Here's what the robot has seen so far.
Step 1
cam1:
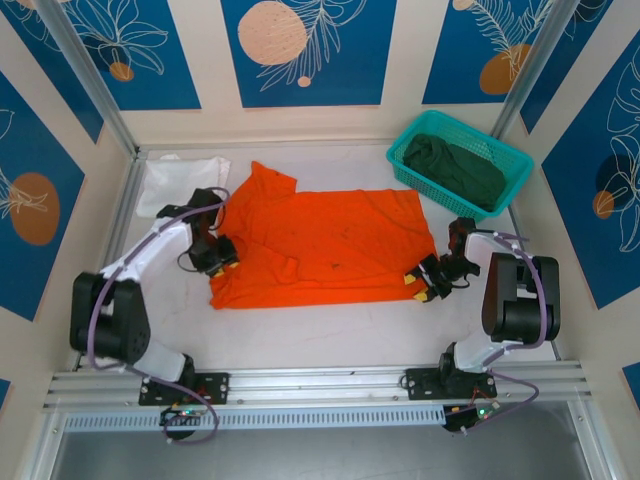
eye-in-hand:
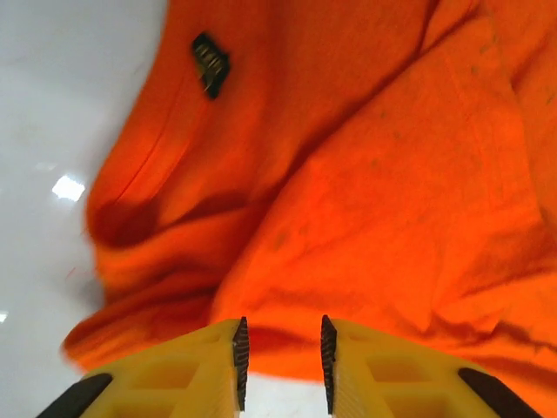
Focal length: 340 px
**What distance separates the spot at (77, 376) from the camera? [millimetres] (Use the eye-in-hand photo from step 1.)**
174

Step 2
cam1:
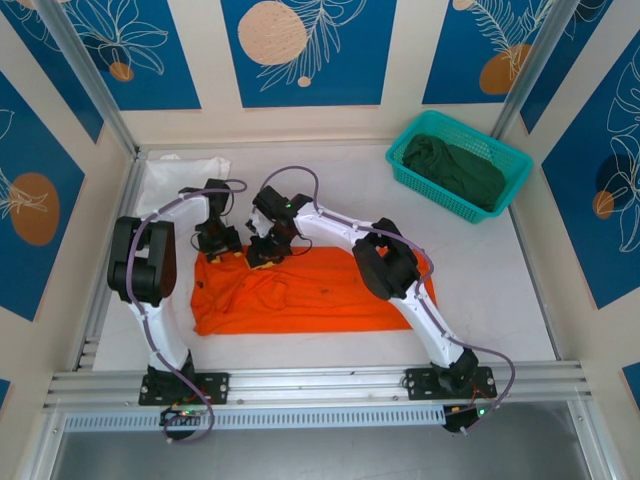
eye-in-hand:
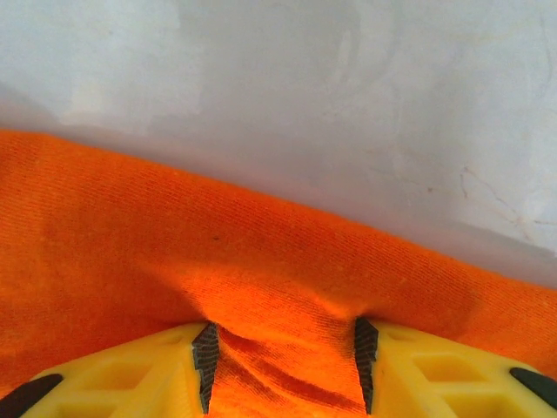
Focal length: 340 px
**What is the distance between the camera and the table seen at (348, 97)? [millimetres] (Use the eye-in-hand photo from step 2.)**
66

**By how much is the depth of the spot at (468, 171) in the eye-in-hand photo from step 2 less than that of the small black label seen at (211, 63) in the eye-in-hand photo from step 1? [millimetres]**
45

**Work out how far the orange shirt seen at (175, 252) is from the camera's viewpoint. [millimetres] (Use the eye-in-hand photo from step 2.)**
74

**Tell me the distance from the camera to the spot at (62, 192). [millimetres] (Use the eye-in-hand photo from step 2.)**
68

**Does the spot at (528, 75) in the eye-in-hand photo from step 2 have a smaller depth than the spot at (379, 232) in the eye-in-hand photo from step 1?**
Yes

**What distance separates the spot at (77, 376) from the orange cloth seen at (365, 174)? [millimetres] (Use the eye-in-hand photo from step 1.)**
176

